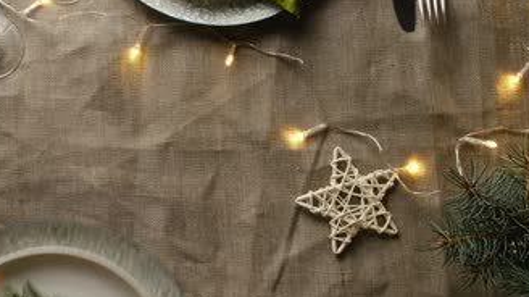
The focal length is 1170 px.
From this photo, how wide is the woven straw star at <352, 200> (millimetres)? 92 mm
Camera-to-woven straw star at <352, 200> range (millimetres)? 1099 mm
